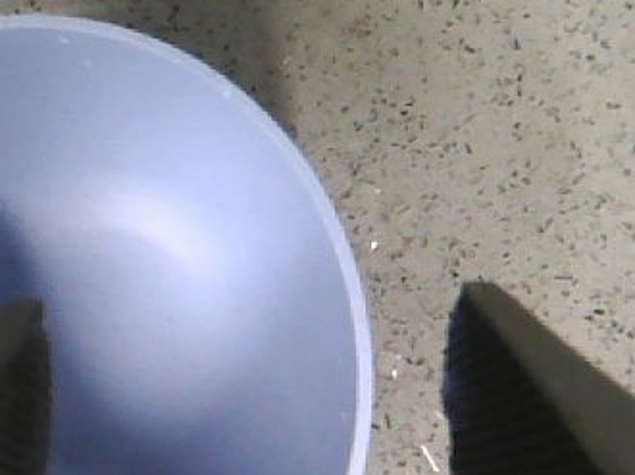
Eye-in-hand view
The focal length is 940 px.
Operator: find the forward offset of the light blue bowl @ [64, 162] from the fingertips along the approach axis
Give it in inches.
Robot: 5.4 inches
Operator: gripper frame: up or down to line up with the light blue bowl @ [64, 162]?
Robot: down
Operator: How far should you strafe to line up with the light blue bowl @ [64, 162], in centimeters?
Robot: left 5.1 centimeters
